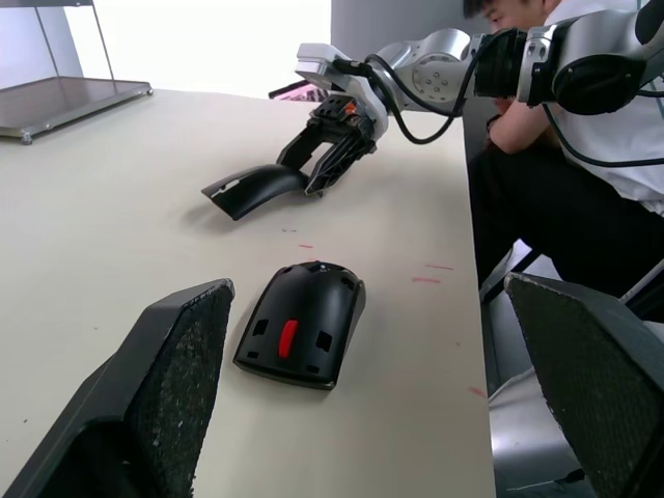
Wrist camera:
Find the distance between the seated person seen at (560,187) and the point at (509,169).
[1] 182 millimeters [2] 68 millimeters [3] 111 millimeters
[3] 111 millimeters
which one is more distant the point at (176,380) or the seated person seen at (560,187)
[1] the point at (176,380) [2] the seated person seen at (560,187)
[2] the seated person seen at (560,187)
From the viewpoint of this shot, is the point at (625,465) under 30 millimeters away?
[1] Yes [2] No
[2] No
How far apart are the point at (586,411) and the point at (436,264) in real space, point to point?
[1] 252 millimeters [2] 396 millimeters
[1] 252 millimeters
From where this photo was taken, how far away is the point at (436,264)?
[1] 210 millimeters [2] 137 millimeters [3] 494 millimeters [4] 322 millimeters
[4] 322 millimeters
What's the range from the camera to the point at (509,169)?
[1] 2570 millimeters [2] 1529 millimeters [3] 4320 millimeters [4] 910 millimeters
[4] 910 millimeters
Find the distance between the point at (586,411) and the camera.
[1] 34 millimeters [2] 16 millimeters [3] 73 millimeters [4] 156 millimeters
[3] 73 millimeters
